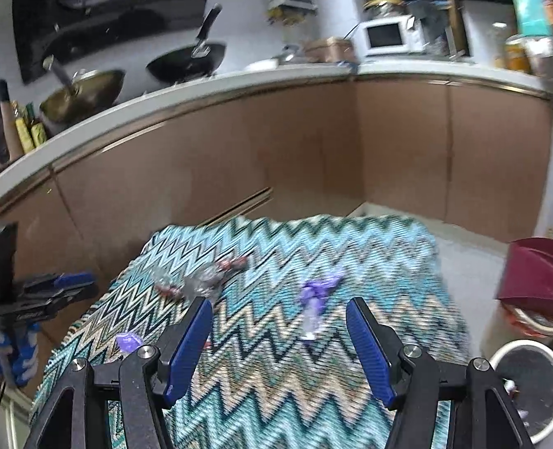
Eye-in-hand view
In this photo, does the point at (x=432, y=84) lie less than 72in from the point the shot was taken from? Yes
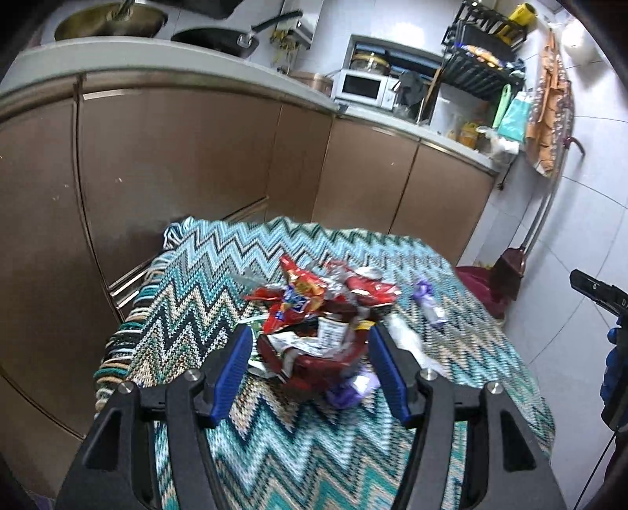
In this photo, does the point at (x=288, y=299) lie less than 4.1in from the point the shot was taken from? No
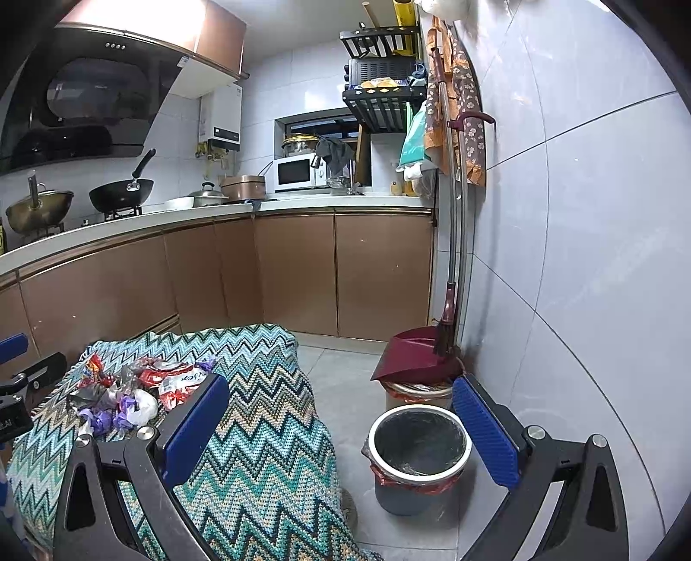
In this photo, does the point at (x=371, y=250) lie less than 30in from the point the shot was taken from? No
